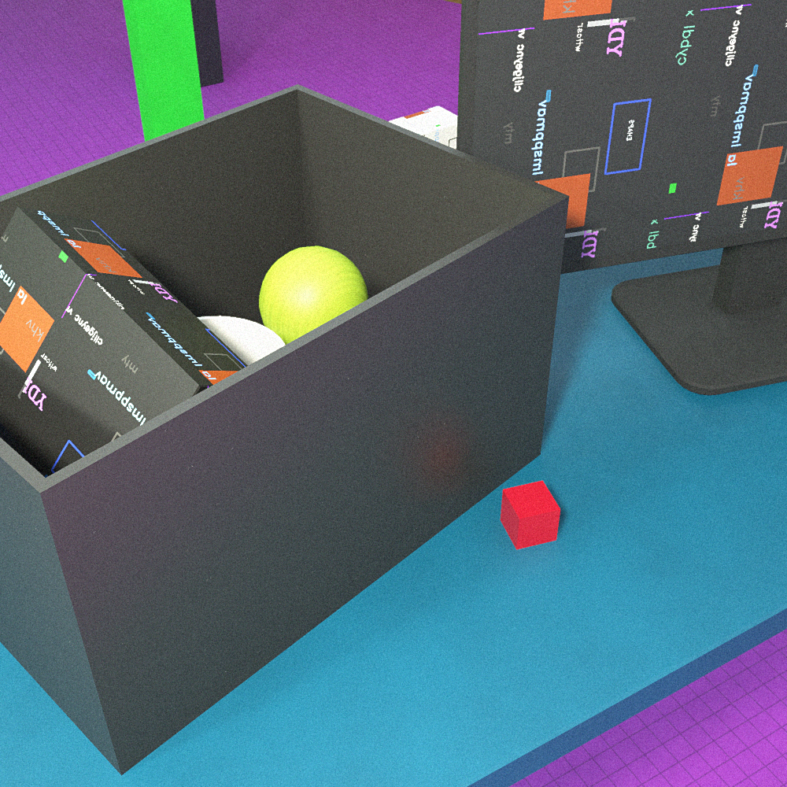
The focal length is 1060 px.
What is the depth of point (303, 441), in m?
0.585
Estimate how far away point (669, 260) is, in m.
1.034
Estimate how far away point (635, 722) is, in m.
1.661
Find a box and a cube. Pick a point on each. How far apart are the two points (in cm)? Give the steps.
Box: at (90, 340), depth ≈ 55.7 cm
Cube: at (530, 515), depth ≈ 71.8 cm
Gap in the image plane ≈ 27.5 cm
Depth gap = 71.8 - 55.7 = 16.1 cm
Total distance = √(gap in the image plane² + depth gap²) = √(27.5² + 16.1²) = 31.9 cm
